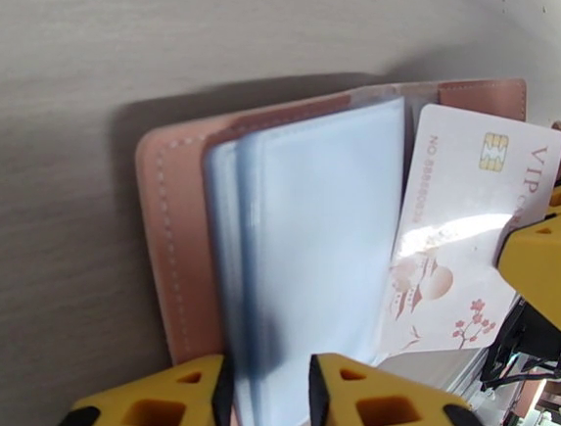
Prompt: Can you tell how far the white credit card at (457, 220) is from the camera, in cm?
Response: approx. 11.8 centimeters

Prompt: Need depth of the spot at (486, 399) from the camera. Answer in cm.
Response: approx. 40.4 centimeters

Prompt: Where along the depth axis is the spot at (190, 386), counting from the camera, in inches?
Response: approx. 2.9 inches

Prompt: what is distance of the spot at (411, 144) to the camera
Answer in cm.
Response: approx. 11.2 centimeters

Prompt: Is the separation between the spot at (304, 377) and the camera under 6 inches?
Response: yes

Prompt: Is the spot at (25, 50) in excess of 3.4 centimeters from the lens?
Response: yes

